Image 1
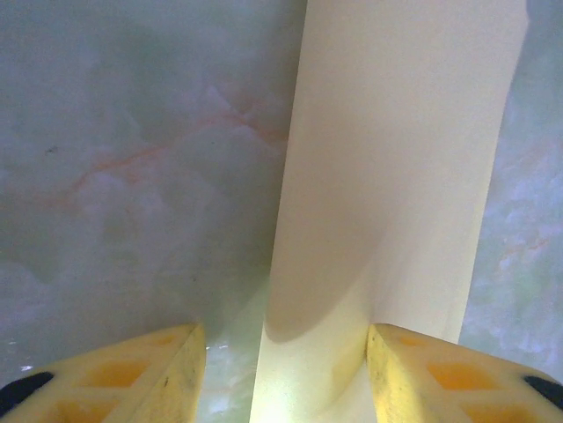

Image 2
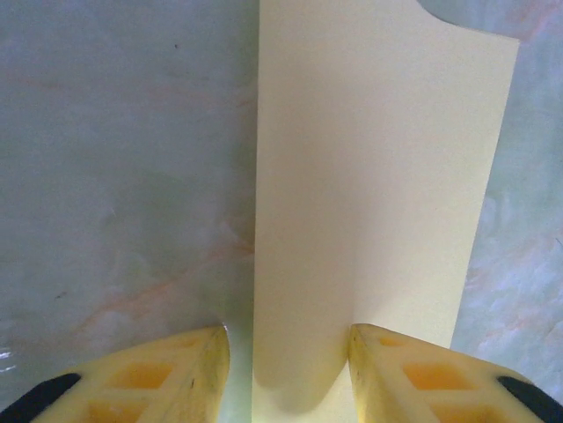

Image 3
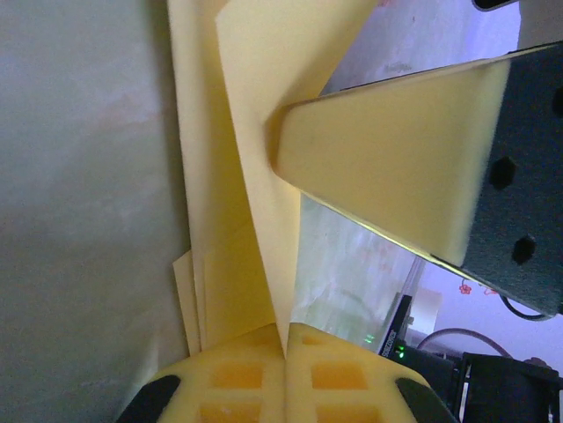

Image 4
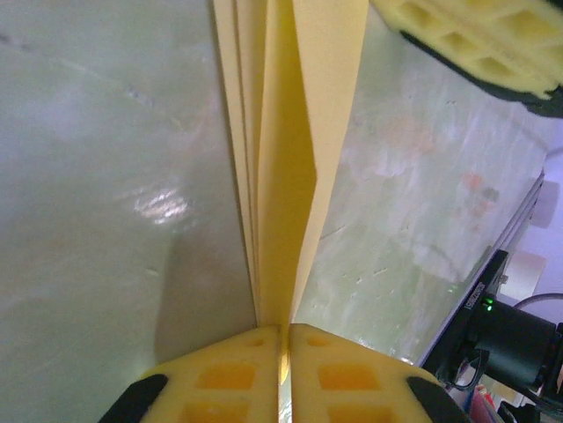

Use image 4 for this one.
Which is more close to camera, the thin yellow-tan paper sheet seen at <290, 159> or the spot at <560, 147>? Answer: thin yellow-tan paper sheet seen at <290, 159>
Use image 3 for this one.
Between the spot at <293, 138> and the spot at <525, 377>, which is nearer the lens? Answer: spot at <293, 138>
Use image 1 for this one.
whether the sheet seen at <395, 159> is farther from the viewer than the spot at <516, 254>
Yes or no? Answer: no
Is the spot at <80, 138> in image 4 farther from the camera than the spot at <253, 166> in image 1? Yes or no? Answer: no
